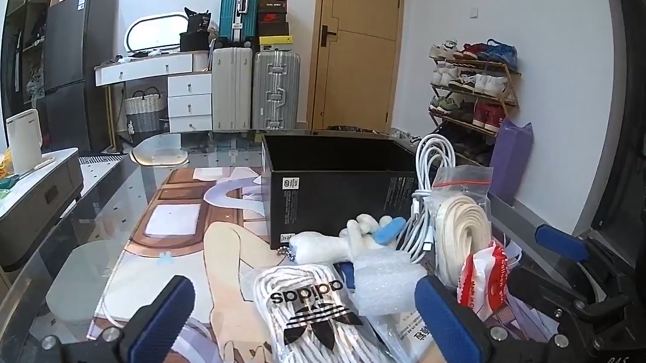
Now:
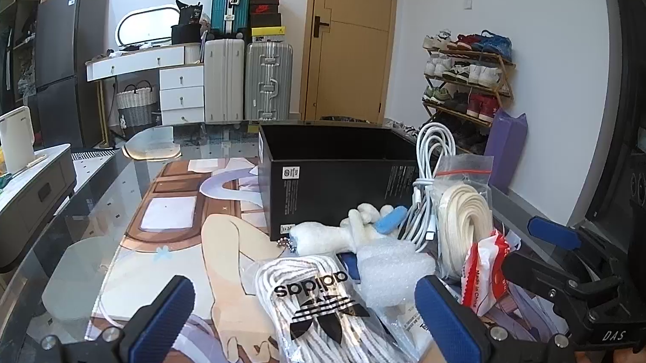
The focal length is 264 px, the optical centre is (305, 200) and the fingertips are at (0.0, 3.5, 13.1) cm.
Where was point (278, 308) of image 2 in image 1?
[274, 314]
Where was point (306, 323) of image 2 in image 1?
[300, 329]
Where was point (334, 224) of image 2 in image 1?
[333, 234]
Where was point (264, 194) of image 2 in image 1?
[266, 203]
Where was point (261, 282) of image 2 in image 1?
[259, 289]
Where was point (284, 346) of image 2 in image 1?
[278, 350]
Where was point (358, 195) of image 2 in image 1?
[357, 205]
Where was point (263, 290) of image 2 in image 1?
[260, 297]
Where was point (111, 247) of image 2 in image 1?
[116, 251]
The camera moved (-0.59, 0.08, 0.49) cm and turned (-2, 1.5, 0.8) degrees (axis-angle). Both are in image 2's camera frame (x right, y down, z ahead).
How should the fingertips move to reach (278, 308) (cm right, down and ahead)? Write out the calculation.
Match in image 1: (274, 314)
Lens distortion: small
With the camera's turn undone = (274, 314) rotated by (2, -1.5, -0.8) degrees = (269, 304)
Parallax in x = 269 − 278 = -9 px, too small to triangulate
Depth ≈ 13.7 cm
Right of the camera ≈ -1.5 cm
Down from the camera ≈ 6.0 cm
From the fingertips = (right, down, depth) − fingertips = (-1.5, 6.0, 13.7) − (0.0, 3.5, 13.1) = (-1.5, 2.5, 0.6) cm
Between the fingers? no
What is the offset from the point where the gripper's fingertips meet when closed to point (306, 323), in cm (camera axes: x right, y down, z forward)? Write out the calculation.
Match in image 1: (300, 329)
Lens distortion: small
With the camera's turn undone = (300, 329) rotated by (2, -1.5, -0.8) degrees = (295, 318)
Parallax in x = 295 − 306 = -11 px
Pixels from centre = 295 − 305 = -10 px
Depth = (focal length × move right − pixels from centre × move ahead) / parallax = (264 × (-0.59) − (-10) × 0.49) / (-11) = (-155.76 − (-4.9)) / (-11) = -150.86 / (-11) = 13.7 cm
Right of the camera ≈ 0.0 cm
Down from the camera ≈ 6.9 cm
From the fingertips = (right, down, depth) − fingertips = (0.0, 6.9, 13.7) − (0.0, 3.5, 13.1) = (0.0, 3.4, 0.6) cm
Between the fingers? no
